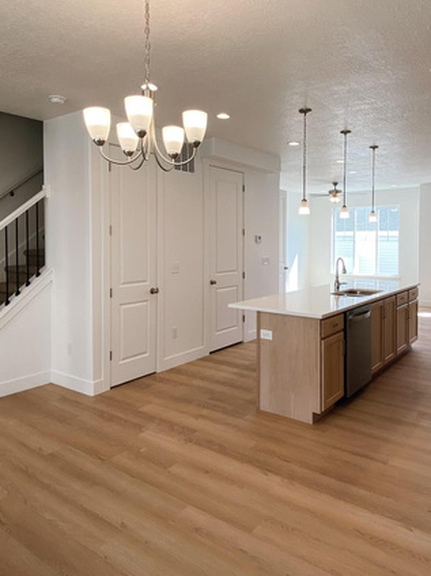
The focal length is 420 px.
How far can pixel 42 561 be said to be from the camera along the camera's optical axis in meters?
2.15

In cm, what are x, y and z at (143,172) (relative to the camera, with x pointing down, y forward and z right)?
(-126, 446, -75)

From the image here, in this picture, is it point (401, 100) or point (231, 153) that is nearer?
point (401, 100)

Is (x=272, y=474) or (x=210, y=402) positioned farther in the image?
(x=210, y=402)

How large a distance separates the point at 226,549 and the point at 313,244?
9174mm

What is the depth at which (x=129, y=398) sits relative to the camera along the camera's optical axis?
4.17 meters

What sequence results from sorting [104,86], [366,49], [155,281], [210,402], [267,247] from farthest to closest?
[267,247] > [155,281] > [210,402] > [104,86] > [366,49]

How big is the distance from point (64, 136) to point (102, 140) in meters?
2.44

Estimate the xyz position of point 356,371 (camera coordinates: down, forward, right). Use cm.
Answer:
(75, 389, 133)

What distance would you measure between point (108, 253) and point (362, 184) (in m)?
6.55

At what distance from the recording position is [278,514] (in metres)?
2.39

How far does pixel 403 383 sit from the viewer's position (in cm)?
433

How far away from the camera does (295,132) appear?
464 cm

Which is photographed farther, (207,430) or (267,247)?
(267,247)

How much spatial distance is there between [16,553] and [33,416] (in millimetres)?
1729

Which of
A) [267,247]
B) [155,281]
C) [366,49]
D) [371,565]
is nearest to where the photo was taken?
[371,565]

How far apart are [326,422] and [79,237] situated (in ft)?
9.38

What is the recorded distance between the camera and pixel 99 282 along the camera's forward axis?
13.9 feet

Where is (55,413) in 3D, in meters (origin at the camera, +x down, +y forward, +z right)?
(1.04, 3.88, -1.35)

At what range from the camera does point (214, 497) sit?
255cm

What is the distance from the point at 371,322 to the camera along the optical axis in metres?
4.16

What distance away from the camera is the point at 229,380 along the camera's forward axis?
4.56 meters

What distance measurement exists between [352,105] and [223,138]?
5.89 ft
